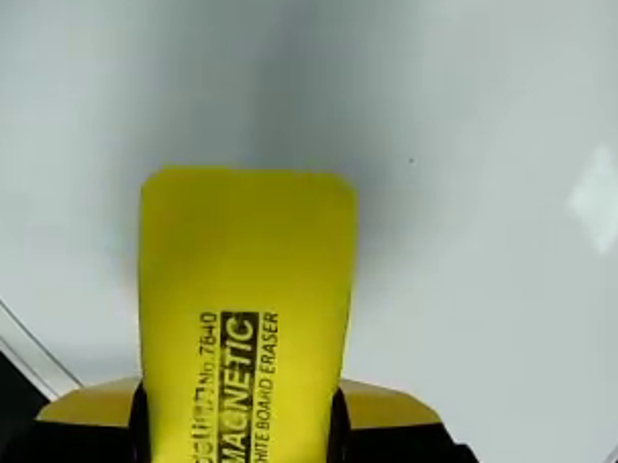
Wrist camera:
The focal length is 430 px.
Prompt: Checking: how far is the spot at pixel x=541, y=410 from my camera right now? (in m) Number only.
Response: 0.20

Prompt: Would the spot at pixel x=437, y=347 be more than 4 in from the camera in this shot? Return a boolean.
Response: True

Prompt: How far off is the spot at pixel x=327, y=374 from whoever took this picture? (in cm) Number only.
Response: 9

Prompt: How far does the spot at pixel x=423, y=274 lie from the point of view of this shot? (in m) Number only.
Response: 0.17

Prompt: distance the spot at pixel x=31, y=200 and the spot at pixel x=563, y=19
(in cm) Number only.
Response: 27

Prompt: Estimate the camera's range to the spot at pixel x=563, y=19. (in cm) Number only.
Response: 18

